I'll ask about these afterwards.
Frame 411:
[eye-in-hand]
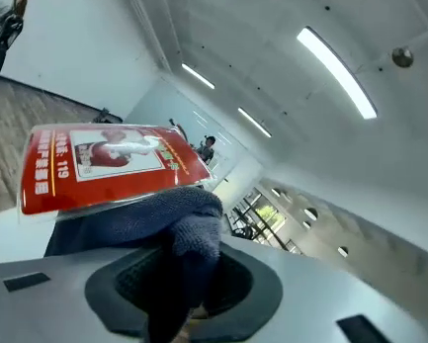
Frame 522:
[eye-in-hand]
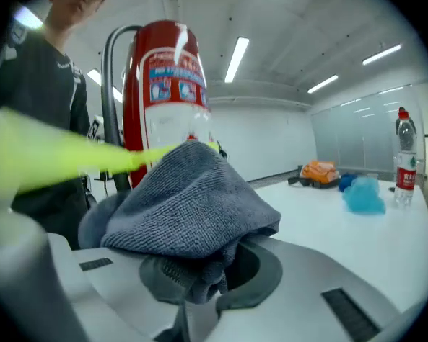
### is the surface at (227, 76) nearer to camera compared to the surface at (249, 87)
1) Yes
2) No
1) Yes

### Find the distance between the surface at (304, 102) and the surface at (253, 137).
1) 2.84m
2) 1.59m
1) 2.84m

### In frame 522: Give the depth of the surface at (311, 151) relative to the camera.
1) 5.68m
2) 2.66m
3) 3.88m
3) 3.88m

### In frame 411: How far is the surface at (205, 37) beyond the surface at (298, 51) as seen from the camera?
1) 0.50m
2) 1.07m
2) 1.07m

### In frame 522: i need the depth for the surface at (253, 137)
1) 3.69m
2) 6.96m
1) 3.69m

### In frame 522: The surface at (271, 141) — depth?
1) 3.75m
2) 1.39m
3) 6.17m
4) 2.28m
1) 3.75m

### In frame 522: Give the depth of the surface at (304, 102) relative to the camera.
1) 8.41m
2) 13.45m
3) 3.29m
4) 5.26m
3) 3.29m

